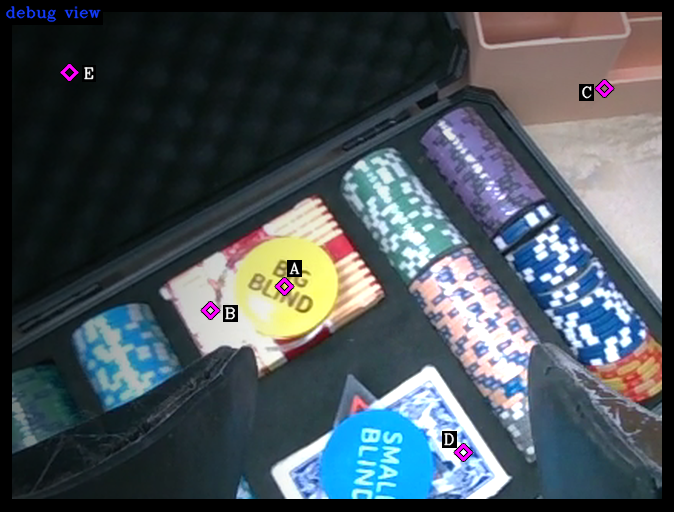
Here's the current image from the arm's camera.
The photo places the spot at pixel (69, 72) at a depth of 34.4 centimeters.
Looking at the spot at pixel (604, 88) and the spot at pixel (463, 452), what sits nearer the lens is the spot at pixel (463, 452).
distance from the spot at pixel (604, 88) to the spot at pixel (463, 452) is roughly 23.8 centimeters
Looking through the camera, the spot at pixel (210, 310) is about 33.6 centimeters away.
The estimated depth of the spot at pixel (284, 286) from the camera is 32.1 centimeters.
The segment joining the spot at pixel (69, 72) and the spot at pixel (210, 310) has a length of 13.7 centimeters.
